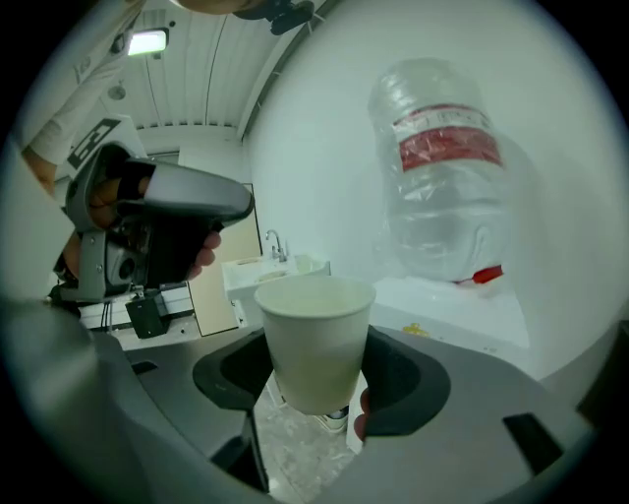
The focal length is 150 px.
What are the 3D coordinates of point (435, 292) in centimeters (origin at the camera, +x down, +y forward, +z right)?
(7.2, 21.0, 20.5)

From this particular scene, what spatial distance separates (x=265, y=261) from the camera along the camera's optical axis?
1312 millimetres

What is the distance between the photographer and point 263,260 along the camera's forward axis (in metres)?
1.347

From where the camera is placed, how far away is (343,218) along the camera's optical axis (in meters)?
0.648

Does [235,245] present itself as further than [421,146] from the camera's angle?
Yes

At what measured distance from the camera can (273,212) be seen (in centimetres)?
128.6

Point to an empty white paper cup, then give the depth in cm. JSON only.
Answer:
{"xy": [314, 340], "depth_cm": 6.6}

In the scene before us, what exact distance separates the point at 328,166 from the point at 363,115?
27.9cm

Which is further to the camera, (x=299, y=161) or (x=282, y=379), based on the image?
(x=299, y=161)

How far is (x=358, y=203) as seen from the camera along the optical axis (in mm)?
571

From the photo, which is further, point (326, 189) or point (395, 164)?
point (326, 189)

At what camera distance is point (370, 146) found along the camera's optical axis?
18.77 inches

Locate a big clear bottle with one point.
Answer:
(443,187)

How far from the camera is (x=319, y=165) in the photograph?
71.9cm

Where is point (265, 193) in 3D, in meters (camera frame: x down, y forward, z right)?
(-0.578, 1.398, -0.505)

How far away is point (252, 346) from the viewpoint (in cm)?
7.5

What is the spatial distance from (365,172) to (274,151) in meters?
1.013

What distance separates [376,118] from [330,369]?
15.80 inches

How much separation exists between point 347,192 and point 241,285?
22.95 inches
